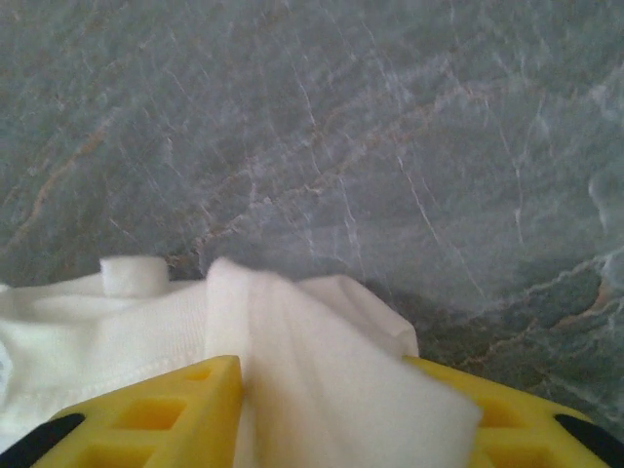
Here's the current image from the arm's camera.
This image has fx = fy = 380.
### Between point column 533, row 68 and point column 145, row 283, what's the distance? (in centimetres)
Roughly 14.8 cm in a straight line.

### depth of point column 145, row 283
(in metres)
Point column 145, row 283 sits about 0.146 m away.

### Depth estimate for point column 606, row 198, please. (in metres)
Roughly 0.093 m from the viewpoint.

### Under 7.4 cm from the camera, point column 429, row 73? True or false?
False

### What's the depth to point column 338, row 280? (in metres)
It's roughly 0.122 m from the lens.

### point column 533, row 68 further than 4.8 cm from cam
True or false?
True

